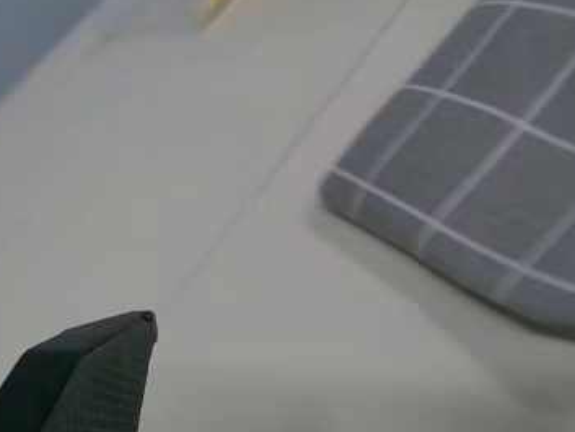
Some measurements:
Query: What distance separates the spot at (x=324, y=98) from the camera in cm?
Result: roughly 29.2 cm
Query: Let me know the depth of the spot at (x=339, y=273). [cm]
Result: roughly 21.0 cm
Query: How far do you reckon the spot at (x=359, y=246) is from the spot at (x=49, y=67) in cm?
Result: roughly 40.3 cm
